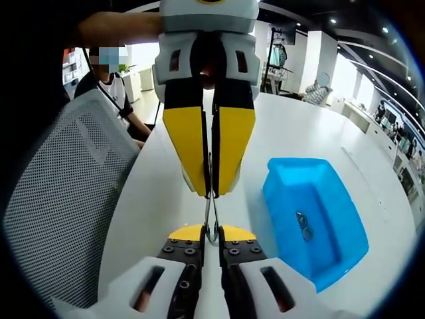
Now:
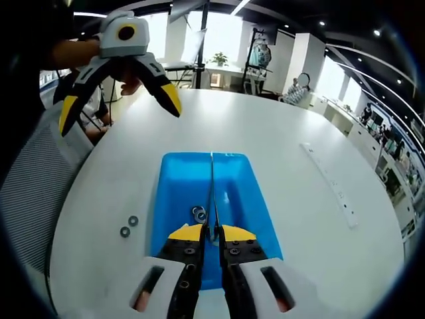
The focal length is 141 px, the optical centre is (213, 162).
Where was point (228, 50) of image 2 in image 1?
hidden
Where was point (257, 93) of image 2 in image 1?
[277, 93]
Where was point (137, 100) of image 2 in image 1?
hidden
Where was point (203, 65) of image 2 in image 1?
hidden
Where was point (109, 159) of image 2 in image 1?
[170, 164]
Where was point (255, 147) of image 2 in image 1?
[314, 151]
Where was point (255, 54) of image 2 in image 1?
[276, 54]
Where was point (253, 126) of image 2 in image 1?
[303, 130]
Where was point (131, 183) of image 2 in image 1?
hidden
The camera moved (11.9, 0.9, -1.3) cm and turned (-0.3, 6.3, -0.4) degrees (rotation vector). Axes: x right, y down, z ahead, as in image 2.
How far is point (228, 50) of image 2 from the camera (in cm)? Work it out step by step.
In image 1: hidden, so can't triangulate
Depth: about 282.8 cm
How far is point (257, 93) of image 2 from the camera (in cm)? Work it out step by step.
In image 1: (277, 93)
Lens distortion: too large to triangulate
Depth: about 205.6 cm
